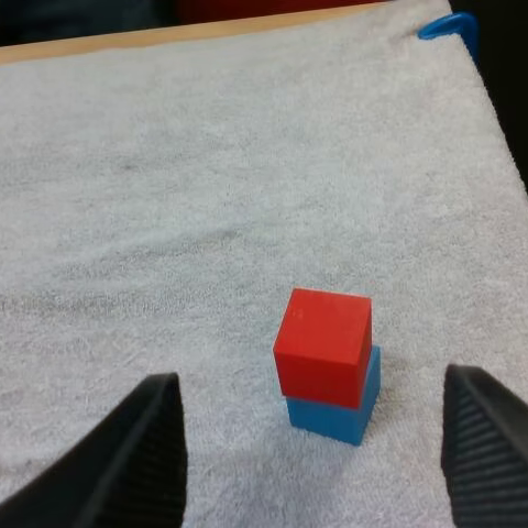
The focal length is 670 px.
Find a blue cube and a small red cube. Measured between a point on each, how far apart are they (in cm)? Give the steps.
Blue cube: at (343, 424), depth ~ 34.1 cm
Small red cube: at (325, 338), depth ~ 30.9 cm
Offset in the image plane ~ 4.8 cm
Depth offset = 34.1 - 30.9 = 3.2 cm
Straight-line distance = sqrt(offset in the image plane**2 + depth offset**2) = sqrt(4.8**2 + 3.2**2) = 5.8 cm
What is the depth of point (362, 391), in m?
0.322
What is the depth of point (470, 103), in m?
0.550
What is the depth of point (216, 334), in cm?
42.0
